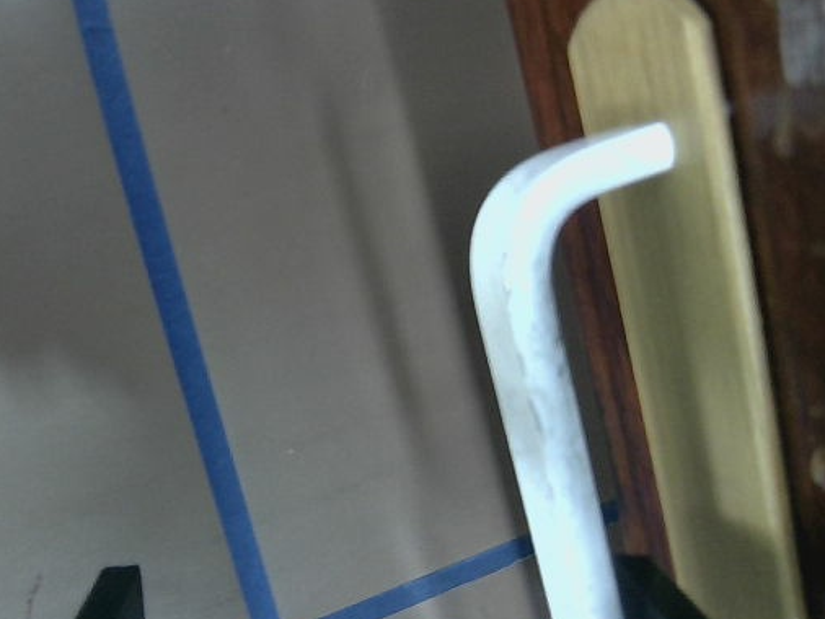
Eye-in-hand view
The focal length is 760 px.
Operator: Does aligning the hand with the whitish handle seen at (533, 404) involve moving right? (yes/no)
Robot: Yes
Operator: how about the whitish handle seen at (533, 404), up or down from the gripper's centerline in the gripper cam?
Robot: Up
